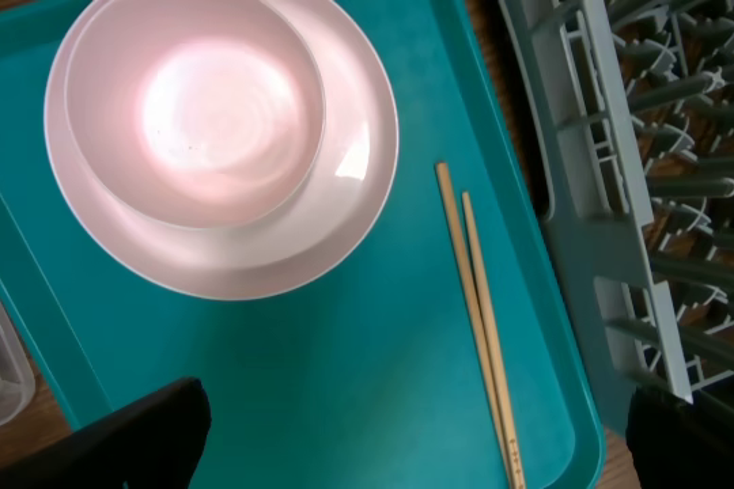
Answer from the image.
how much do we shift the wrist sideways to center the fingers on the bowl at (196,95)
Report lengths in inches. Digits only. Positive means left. +5.0
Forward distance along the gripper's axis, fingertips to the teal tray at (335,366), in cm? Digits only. 15.2
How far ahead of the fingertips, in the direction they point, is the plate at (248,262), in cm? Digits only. 16.3
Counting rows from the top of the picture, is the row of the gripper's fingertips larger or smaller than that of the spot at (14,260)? larger
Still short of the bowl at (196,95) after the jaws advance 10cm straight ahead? yes
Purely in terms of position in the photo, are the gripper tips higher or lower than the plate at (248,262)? lower
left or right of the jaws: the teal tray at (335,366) left
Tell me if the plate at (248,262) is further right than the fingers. no
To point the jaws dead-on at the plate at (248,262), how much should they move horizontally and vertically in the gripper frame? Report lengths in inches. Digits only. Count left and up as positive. [+4.1, -2.1]
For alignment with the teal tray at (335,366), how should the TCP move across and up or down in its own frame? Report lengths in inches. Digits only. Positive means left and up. [+2.2, -4.9]
